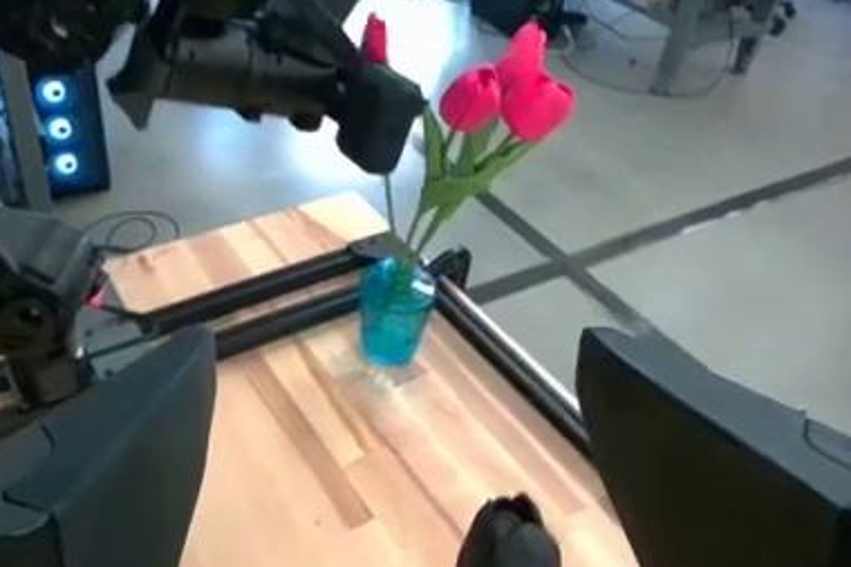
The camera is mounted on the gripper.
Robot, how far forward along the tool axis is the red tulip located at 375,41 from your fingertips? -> 396 mm.
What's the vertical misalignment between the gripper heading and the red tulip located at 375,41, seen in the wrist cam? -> Up by 10 mm.
